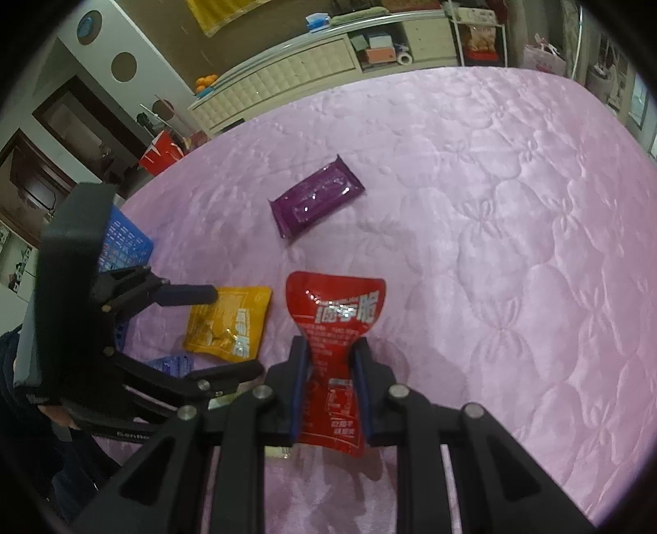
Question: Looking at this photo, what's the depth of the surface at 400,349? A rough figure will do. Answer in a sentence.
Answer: I'd estimate 14 cm.

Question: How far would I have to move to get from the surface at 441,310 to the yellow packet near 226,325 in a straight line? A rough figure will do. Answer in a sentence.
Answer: It comes to 15 cm.

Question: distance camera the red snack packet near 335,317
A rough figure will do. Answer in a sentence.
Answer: I'd estimate 12 cm.

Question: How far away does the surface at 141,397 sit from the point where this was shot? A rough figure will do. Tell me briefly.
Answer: About 9 cm.

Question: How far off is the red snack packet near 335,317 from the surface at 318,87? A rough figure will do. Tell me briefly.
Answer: About 157 cm, straight-line.

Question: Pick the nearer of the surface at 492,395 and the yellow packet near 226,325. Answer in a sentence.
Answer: The surface at 492,395 sits closer.

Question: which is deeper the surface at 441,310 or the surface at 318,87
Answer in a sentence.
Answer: That's the surface at 318,87.

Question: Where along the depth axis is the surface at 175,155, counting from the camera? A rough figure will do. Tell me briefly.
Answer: About 143 cm from the camera.

